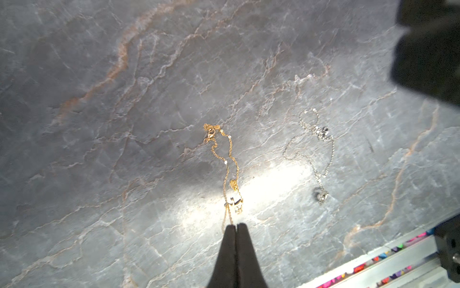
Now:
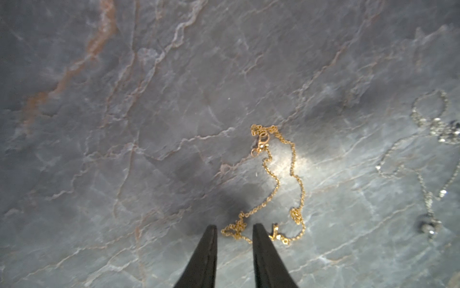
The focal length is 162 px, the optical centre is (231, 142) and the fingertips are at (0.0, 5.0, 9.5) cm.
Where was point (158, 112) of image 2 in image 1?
[146, 113]
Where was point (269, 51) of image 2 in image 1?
[214, 82]
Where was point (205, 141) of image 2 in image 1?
[175, 133]
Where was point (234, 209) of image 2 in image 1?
[192, 179]
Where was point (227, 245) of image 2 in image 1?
[188, 206]
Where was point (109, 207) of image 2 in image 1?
[107, 175]
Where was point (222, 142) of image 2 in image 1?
[186, 134]
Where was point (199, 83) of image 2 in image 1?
[172, 98]
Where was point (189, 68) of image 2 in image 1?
[167, 89]
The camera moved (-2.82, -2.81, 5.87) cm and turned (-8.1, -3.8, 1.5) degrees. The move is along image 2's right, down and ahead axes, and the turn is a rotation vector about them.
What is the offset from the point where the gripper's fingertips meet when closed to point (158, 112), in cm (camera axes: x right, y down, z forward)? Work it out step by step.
Same point in image 1: (146, 113)
Lens distortion: small, but non-square pixels can throw off triangulation
Estimated depth ≈ 9.0 cm
Right of the camera = (x - centre x) · depth / focal length = (158 - 231) · 9.0 / 162 = -4.1 cm
Down from the camera = (y - centre y) · depth / focal length = (112 - 142) · 9.0 / 162 = -1.7 cm
Offset = (right, down, depth) - fingertips = (-4.1, -1.7, 9.0) - (0.0, 5.0, 9.5) = (-4.1, -6.7, -0.5) cm
Between the fingers? no
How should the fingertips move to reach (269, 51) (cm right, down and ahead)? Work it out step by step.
Same point in image 1: (214, 82)
Lens distortion: small
With the camera's turn undone = (214, 82) rotated by (8.1, 3.8, -1.5) degrees = (222, 55)
Shift in x = 222 - 269 = -47 px
Pixels from centre = 222 - 231 = -9 px
Depth = (focal length · move right - pixels from centre · move ahead) / shift = (162 · (-2.82) - (-9) · 5.87) / (-47) = (-456.84 - (-52.83)) / (-47) = -404.01 / (-47) = 8.6 cm
Right of the camera ≈ 2.0 cm
Down from the camera ≈ -4.5 cm
Offset = (right, down, depth) - fingertips = (2.0, -4.5, 8.6) - (0.0, 5.0, 9.5) = (2.0, -9.5, -0.9) cm
Between the fingers? no
